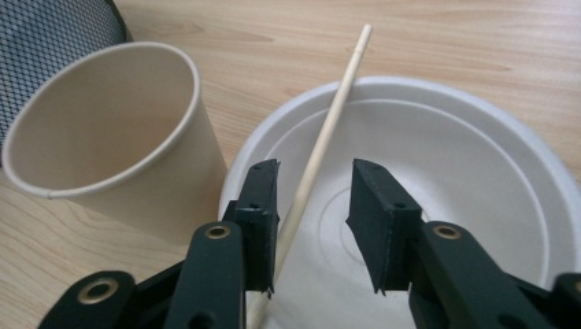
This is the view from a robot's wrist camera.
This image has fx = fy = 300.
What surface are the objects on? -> A light wood-grain tabletop
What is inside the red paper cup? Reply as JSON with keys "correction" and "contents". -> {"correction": "The paper cup is beige, not red", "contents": "nothing visible"}
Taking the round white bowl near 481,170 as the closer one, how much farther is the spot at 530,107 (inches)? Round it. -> 2 inches
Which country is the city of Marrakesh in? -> Marrakesh is in Morocco.
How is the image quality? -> The image is slightly soft and low-resolution, but the objects are easy to make out.
